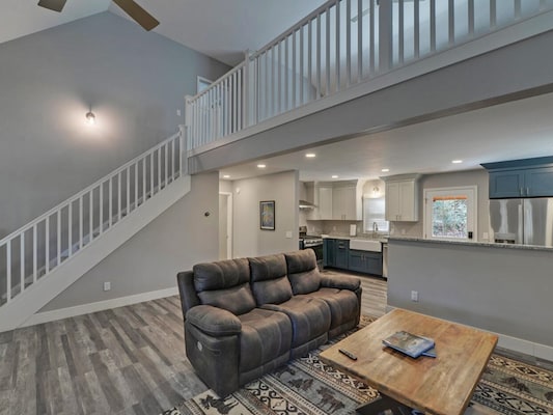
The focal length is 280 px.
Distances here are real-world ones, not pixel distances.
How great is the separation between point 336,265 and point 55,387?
5770 millimetres

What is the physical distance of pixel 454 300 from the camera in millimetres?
3359

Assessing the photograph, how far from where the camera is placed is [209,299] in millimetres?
2814

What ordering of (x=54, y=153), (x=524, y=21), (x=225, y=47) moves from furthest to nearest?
1. (x=225, y=47)
2. (x=54, y=153)
3. (x=524, y=21)

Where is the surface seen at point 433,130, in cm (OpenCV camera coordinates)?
(164, -81, 284)

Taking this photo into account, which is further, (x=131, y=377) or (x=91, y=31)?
(x=91, y=31)

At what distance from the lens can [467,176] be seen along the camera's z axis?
559cm

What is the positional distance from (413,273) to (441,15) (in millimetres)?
4003

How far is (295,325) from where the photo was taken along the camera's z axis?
2.72 m

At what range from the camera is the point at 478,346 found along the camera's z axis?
2.04m

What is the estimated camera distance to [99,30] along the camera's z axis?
5.31 metres

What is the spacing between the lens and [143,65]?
5.81 metres

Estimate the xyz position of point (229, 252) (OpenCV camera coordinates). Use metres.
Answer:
(-1.23, 1.21, 7.55)

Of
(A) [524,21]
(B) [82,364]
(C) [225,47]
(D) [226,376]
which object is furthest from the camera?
(C) [225,47]

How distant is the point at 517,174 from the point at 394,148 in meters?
2.70

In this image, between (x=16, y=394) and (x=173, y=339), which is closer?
(x=16, y=394)

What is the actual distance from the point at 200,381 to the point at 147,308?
2.26 m

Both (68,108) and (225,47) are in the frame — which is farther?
(225,47)

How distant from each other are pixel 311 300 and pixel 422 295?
1.62 meters

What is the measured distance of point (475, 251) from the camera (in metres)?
3.19

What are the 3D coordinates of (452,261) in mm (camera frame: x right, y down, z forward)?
(2201, 678, 3370)

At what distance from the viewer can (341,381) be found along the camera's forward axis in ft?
7.97

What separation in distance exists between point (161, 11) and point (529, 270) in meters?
6.88
